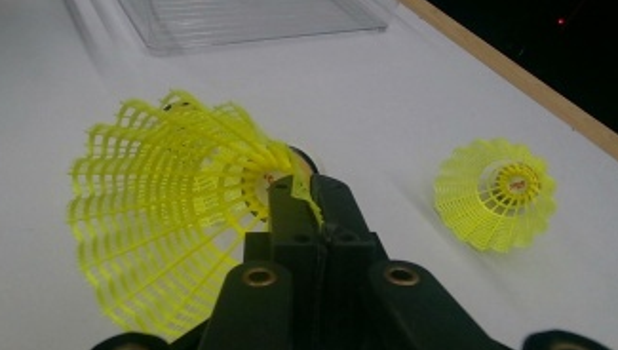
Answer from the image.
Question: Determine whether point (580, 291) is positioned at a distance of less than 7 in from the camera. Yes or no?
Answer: no

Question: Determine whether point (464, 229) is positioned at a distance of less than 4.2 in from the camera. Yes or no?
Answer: no

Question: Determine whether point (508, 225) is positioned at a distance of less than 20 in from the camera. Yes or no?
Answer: yes

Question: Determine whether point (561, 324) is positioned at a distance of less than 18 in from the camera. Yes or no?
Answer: yes

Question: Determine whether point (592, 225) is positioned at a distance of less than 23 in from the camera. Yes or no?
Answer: yes

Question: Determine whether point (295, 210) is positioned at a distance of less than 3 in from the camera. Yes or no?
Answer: no

